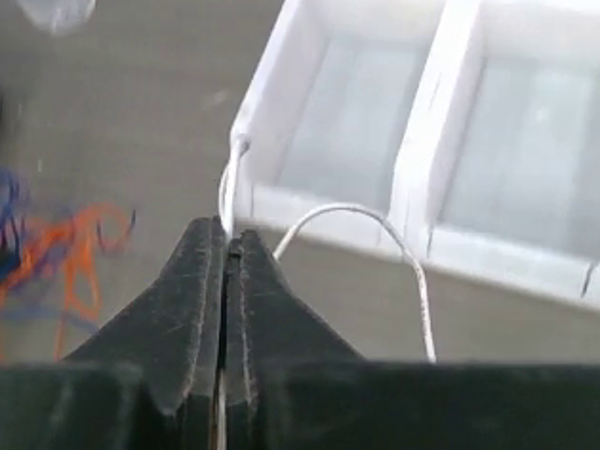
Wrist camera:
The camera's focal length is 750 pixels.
Q1. Between the surface at [597, 332] and the surface at [284, 231], how far is it (centimeters)?
A1. 20.6

Q2. What's the length of the vector from the surface at [534, 441] to the surface at [140, 39] (centimeters)?
A2. 64.3

Q3. Tell me if the surface at [109, 258] is nearer to the camera than 36 cm.
A3. Nope

Q4. Using depth, how far is the surface at [320, 248] from the surface at [334, 155] (centimeters)?
A4. 7.2

Q5. At what distance from the camera does the surface at [534, 441] appear (centimeters)?
A5. 3.4

